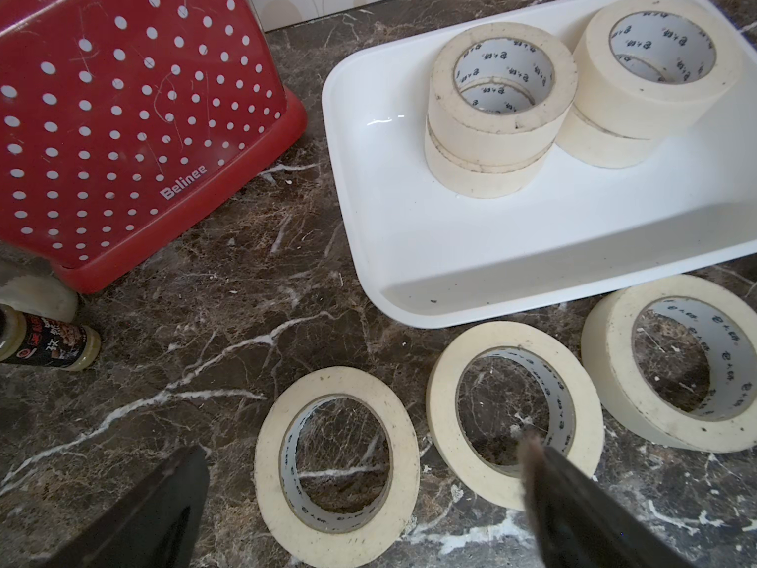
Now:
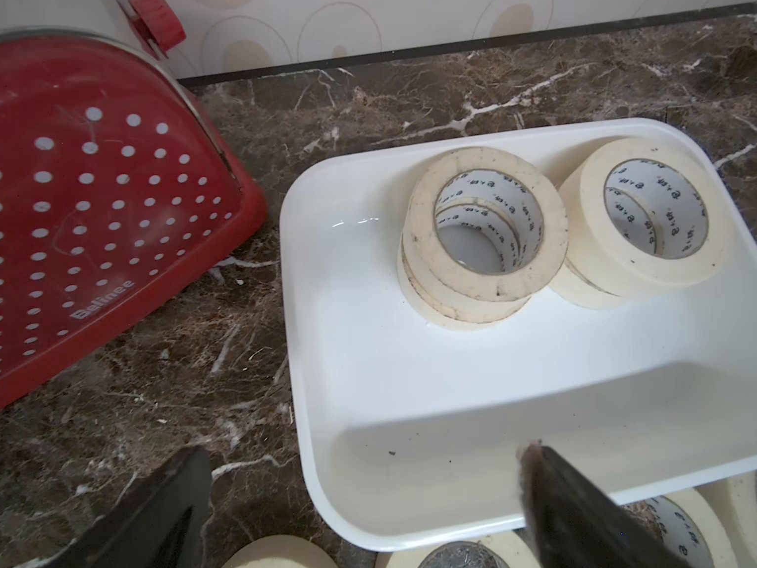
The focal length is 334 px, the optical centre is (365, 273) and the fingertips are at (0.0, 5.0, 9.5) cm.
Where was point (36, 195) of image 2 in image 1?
[146, 50]
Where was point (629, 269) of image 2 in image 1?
[639, 96]
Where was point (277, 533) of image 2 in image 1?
[336, 365]
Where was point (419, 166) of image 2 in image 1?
[438, 50]
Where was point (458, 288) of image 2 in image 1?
[480, 128]
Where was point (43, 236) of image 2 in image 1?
[148, 93]
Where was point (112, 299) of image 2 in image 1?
[191, 183]
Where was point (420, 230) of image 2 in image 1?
[442, 90]
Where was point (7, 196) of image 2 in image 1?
[129, 45]
